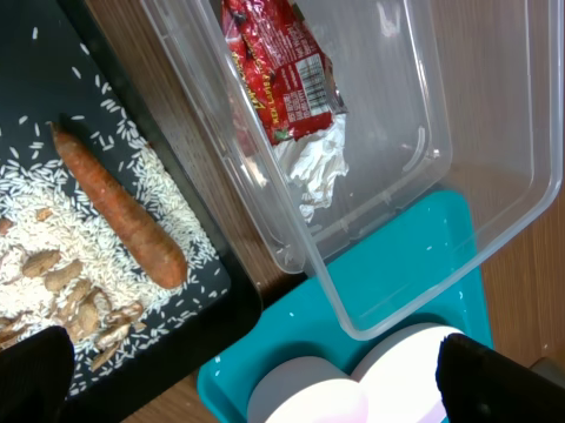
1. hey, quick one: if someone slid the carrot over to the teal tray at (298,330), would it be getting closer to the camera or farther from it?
farther
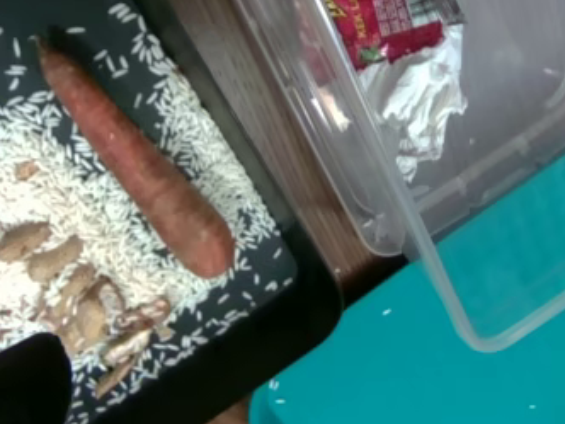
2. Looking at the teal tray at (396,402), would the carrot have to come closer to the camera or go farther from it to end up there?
farther
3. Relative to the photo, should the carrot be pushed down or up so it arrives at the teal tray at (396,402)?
down
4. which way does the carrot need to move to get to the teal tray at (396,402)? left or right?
right
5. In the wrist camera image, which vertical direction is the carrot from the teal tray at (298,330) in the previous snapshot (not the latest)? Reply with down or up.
up
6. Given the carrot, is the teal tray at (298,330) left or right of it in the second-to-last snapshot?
right
